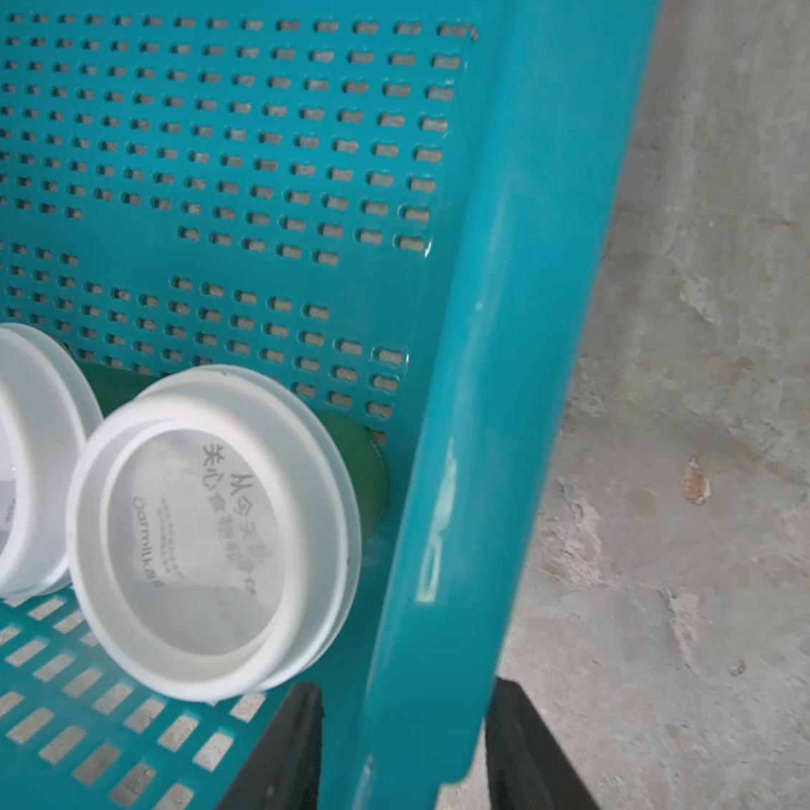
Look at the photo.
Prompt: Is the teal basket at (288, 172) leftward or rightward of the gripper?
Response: left

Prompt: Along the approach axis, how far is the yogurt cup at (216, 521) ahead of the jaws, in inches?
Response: around 1.4 inches

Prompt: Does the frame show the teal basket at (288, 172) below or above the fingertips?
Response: above

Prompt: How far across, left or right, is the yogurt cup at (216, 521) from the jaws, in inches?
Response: left: 1.9 inches

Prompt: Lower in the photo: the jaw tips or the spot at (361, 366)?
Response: the jaw tips

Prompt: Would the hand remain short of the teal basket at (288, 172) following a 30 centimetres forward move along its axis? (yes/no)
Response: no

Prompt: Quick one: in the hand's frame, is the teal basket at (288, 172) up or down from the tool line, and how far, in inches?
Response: up: 3.3 inches

